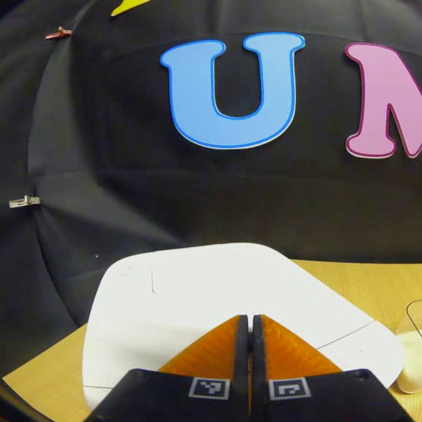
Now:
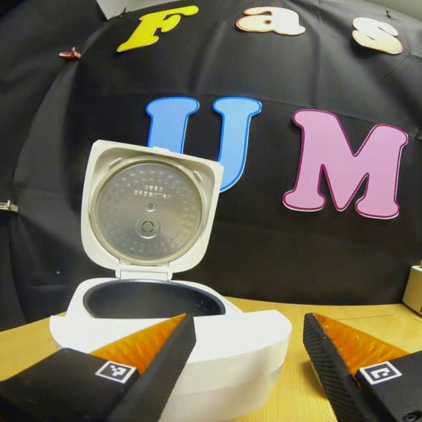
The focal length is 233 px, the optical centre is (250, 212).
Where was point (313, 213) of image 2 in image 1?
[382, 160]
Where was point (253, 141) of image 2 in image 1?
[301, 79]
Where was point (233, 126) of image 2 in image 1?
[273, 64]
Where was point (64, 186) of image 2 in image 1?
[86, 163]
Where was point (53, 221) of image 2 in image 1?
[82, 203]
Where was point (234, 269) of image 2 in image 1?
[294, 229]
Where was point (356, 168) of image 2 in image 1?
out of view
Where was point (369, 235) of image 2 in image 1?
out of view
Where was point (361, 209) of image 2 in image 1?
out of view
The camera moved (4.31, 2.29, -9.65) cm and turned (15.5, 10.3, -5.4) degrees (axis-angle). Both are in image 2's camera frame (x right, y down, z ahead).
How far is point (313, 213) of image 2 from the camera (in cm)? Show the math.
Same point in image 1: (382, 160)
Lens distortion: too large to triangulate
Depth: about 61.2 cm
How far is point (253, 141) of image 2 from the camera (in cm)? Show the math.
Same point in image 1: (301, 79)
Lens distortion: too large to triangulate
Depth: about 59.2 cm
